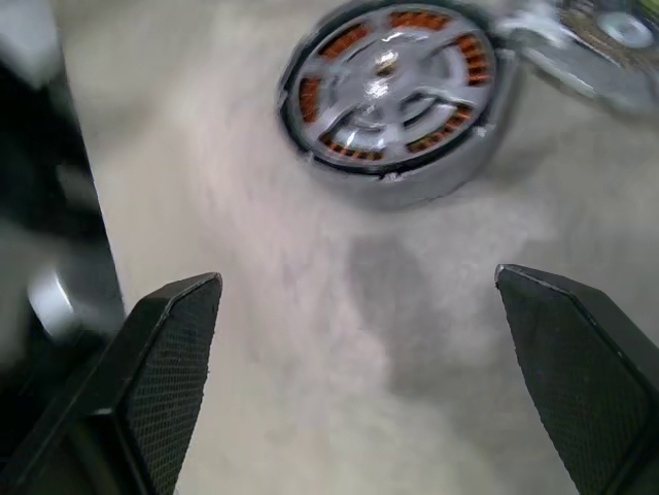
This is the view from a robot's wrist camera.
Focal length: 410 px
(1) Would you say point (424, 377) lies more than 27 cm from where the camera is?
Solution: no
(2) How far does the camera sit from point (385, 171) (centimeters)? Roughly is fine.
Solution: 15 cm, roughly.
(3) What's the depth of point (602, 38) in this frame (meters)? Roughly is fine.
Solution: Its depth is about 0.15 m.
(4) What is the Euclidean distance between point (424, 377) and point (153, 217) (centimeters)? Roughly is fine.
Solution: Roughly 16 cm.
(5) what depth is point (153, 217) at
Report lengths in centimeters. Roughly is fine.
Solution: 22 cm or so.
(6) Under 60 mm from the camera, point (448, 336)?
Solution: no
